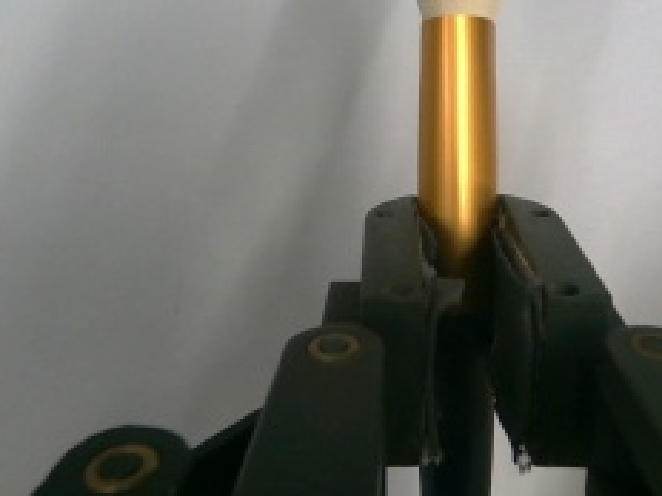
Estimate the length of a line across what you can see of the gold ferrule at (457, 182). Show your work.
Real span ≈ 4.0 cm
Edges: (457, 15), (457, 275)
Span in pixels = 275 − 15 = 260 px
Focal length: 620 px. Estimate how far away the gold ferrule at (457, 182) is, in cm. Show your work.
Depth = focal length × real span ÷ span in pixels = 620 × 4.0 ÷ 260 = 9.5 cm
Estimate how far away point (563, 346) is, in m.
0.073
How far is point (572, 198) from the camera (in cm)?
16.6
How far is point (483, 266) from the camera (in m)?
0.097
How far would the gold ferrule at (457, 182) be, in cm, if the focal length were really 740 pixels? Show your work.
Depth = focal length × real span ÷ span in pixels = 740 × 4.0 ÷ 260 = 11.4 cm
